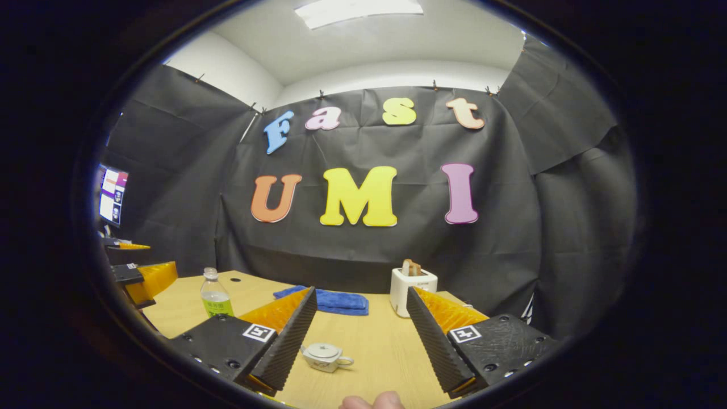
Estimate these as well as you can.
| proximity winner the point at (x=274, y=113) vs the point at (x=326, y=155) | The point at (x=326, y=155). |
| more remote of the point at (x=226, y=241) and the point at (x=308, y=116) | The point at (x=308, y=116). |
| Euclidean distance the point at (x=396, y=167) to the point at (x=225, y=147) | 1246 mm. |
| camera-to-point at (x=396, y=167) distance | 812 mm. |
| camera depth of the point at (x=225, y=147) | 951 mm. |
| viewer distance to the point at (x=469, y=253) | 656 mm. |
